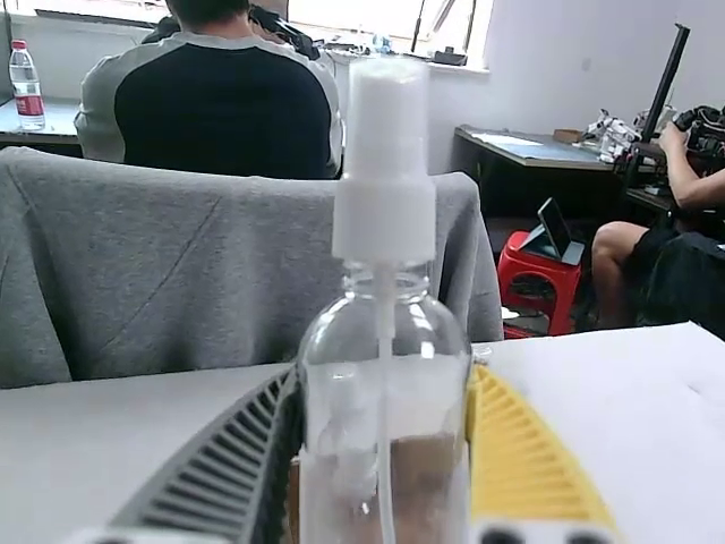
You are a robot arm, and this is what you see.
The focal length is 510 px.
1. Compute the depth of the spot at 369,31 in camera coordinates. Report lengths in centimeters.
230.4 centimeters
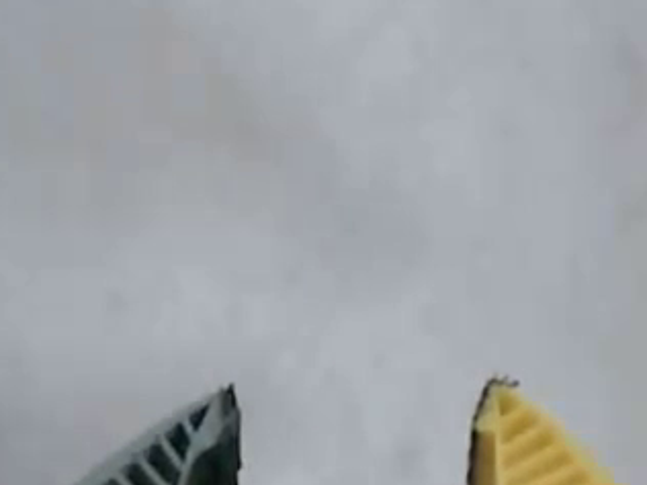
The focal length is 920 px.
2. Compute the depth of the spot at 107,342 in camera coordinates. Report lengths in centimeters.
17.6 centimeters
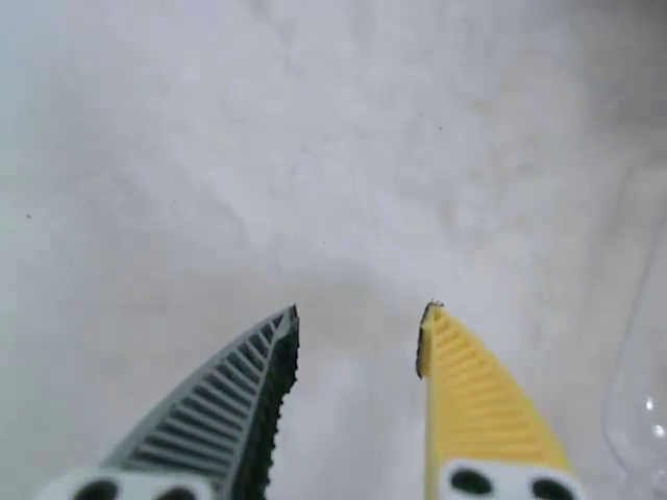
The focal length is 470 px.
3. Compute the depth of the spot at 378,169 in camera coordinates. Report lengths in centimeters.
15.1 centimeters
